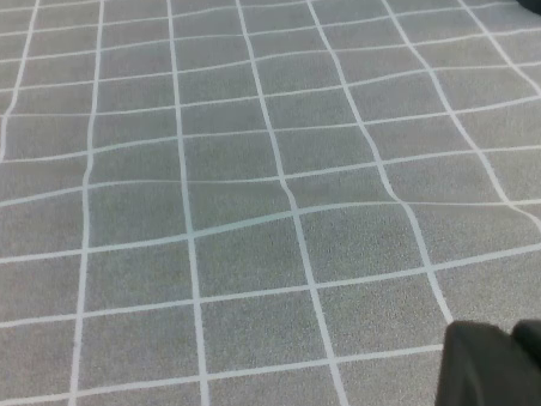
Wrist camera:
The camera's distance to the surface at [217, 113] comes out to 41 centimetres.
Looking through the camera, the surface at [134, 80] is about 45 centimetres away.
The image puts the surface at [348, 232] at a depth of 33 centimetres.
